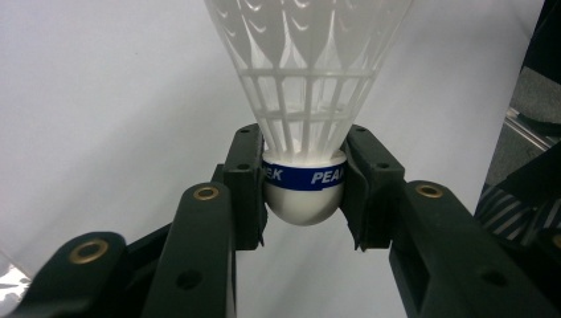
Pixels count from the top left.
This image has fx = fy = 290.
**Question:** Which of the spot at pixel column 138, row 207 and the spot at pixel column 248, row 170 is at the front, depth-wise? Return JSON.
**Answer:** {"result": "spot at pixel column 248, row 170"}

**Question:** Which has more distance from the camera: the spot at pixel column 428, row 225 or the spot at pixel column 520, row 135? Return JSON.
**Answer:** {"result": "spot at pixel column 520, row 135"}

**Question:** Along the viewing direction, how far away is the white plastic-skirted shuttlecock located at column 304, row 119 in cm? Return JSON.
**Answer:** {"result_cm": 7.7}

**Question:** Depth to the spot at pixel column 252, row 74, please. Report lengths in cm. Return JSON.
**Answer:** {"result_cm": 7.2}

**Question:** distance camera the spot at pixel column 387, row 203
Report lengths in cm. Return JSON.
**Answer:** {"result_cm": 8.1}

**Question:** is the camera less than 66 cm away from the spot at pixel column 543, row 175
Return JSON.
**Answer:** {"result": true}

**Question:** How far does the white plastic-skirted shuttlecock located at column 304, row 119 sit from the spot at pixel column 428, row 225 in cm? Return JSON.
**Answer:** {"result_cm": 3.9}

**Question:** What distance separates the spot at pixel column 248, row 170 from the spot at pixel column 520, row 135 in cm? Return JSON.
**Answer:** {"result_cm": 150.1}

